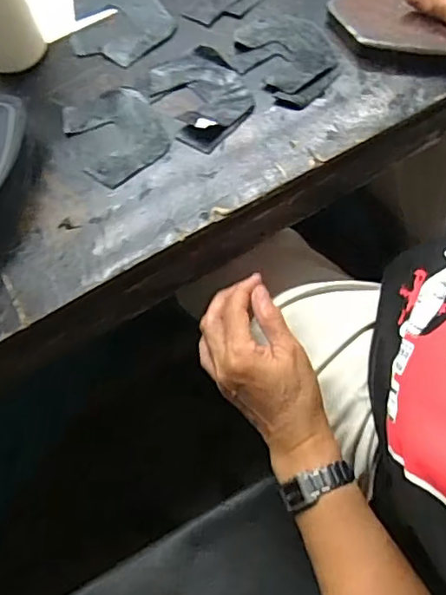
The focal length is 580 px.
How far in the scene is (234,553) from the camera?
0.603 m

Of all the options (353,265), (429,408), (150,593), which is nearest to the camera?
(429,408)

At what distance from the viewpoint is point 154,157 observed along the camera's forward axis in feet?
1.675

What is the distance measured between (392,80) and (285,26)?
12.0 centimetres

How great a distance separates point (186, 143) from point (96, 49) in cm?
14.5

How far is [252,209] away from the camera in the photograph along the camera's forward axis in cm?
49.5

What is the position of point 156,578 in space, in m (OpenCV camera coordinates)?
(-0.060, 0.265, 0.602)

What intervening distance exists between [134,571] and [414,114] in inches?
20.12

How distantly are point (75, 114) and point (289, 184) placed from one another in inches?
8.18

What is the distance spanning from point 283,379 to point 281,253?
0.176 metres

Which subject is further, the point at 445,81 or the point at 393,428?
the point at 445,81

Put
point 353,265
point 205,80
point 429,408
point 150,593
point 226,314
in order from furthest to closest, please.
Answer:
point 353,265 > point 150,593 > point 205,80 > point 226,314 > point 429,408

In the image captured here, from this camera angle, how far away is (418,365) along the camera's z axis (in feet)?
1.004

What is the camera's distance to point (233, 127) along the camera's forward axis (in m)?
0.511

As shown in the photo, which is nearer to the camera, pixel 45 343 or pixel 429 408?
pixel 429 408

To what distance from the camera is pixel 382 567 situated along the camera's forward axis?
0.405 meters

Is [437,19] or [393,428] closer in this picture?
[393,428]

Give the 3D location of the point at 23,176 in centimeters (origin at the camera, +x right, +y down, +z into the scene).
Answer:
(-17.0, -10.7, 51.2)

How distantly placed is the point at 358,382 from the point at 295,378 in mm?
90

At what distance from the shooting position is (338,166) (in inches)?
20.04

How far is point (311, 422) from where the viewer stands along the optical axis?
451 mm

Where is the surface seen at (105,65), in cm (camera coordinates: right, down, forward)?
(-11.2, -22.4, 55.0)

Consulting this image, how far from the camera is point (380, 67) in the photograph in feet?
1.727
